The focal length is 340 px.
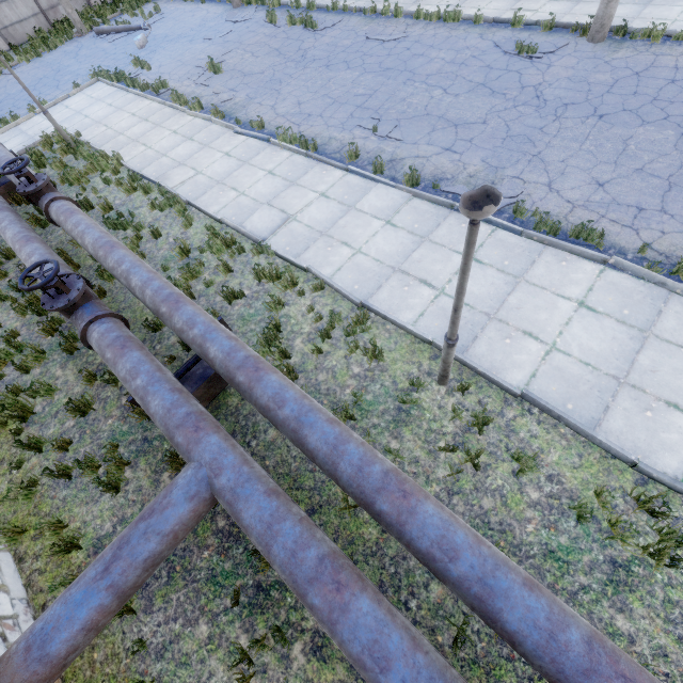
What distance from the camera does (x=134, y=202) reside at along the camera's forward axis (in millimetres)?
9633

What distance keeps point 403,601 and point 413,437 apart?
1.96m

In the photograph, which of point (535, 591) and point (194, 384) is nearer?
point (535, 591)

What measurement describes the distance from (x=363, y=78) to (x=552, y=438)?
12.1m

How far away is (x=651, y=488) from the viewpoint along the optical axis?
13.8 feet

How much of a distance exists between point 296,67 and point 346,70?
7.12 ft

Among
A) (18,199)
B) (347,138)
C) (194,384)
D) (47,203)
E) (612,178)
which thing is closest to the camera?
(194,384)

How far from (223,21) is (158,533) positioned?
2263 cm

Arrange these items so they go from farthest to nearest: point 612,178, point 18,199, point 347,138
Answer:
point 18,199
point 347,138
point 612,178

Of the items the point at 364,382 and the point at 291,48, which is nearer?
the point at 364,382

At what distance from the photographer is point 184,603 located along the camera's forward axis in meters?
4.41

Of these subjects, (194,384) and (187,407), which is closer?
(187,407)

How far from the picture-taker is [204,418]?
173 inches

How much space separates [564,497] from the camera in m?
4.32

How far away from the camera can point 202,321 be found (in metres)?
5.16

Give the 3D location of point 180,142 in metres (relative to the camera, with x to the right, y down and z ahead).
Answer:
(-5.20, -6.44, 11.05)

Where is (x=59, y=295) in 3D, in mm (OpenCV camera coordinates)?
(-4685, -770, 5668)

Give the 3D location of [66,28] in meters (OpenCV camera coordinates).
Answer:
(-16.42, -18.72, 20.41)

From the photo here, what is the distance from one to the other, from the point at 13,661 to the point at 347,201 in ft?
28.4

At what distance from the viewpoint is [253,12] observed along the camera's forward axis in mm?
16766

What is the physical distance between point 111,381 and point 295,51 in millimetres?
14275

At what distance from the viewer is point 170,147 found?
10977 mm

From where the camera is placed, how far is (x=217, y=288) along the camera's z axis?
7293 mm
